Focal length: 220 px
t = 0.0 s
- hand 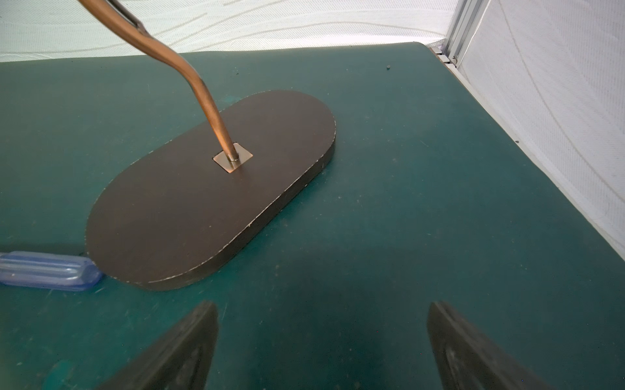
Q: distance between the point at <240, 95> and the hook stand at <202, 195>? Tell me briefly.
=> About 7.0 inches apart.
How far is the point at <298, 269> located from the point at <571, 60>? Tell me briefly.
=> Roughly 13.2 inches in a straight line.
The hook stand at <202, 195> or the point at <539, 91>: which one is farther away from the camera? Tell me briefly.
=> Looks like the point at <539, 91>.
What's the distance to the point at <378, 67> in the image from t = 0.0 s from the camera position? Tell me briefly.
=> Looks like 14.5 inches.
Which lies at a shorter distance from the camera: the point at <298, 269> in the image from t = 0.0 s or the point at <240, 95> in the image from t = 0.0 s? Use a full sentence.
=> Pretty sure it's the point at <298, 269> in the image from t = 0.0 s.
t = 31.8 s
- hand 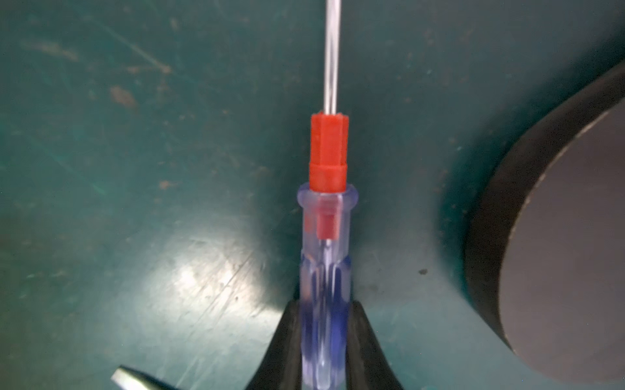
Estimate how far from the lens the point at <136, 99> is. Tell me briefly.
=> It's about 3.1 inches away.
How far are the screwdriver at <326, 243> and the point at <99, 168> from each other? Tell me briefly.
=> My estimate is 3.5 inches.
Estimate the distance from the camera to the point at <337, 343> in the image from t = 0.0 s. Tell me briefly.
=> Its depth is about 5.4 inches.
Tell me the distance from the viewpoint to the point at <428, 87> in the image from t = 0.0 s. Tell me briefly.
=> The depth is 13.1 inches.
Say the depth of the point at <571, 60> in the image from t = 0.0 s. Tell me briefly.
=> That's 8.8 inches.
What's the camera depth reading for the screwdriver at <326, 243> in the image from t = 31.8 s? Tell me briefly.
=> Its depth is about 3.0 inches.
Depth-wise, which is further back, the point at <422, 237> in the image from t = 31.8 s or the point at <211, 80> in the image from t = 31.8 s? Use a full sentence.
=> That's the point at <422, 237> in the image from t = 31.8 s.
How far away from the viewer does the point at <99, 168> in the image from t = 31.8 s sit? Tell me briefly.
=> Its depth is about 3.2 inches.
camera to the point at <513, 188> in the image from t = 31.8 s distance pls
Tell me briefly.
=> That's 3.2 inches.
